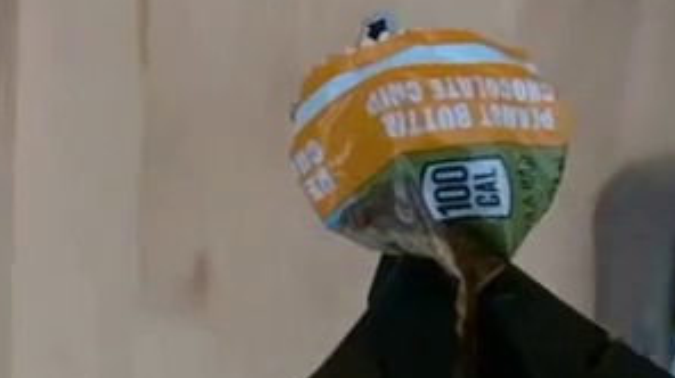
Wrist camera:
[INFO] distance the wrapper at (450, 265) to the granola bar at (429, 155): 1.4 centimeters.
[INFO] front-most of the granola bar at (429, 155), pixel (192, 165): The granola bar at (429, 155).
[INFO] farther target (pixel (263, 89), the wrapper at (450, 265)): Pixel (263, 89).
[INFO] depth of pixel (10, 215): 29.1 centimeters.
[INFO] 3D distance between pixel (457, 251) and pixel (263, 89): 20.5 centimeters.
